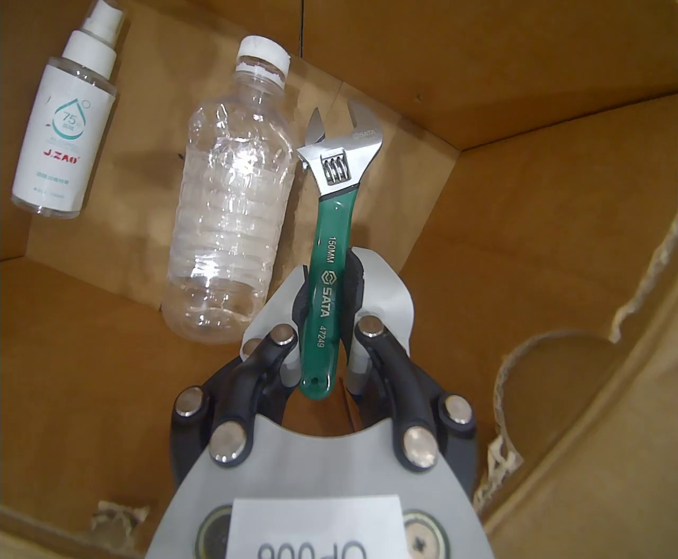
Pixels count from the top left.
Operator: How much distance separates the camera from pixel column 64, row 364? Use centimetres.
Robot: 12.6 centimetres
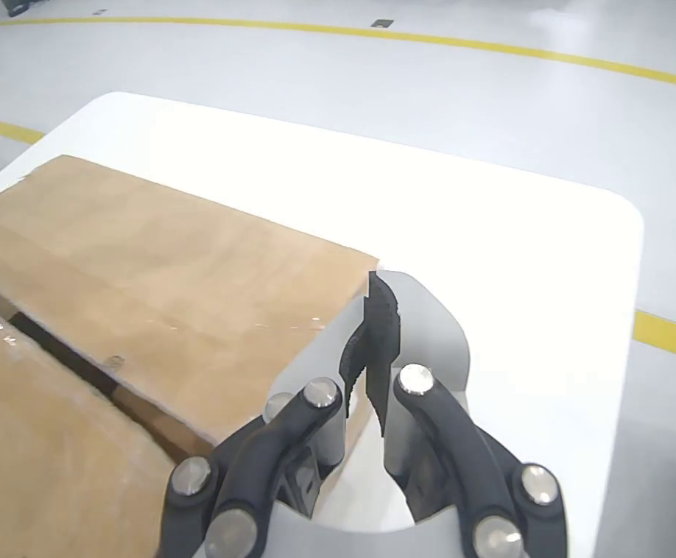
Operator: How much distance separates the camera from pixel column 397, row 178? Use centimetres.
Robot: 46.9 centimetres
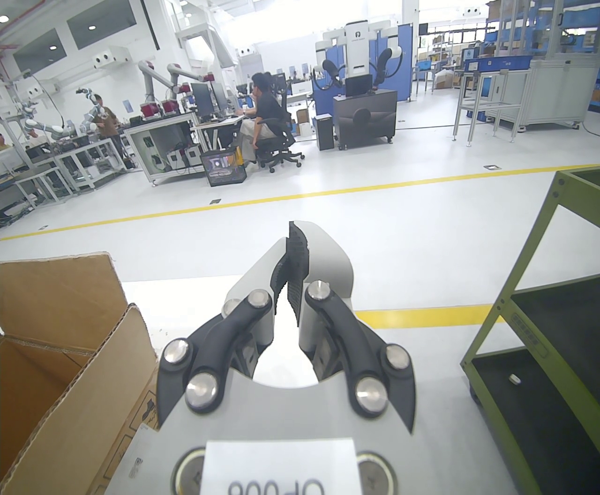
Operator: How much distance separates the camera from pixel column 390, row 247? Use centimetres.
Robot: 144.8 centimetres
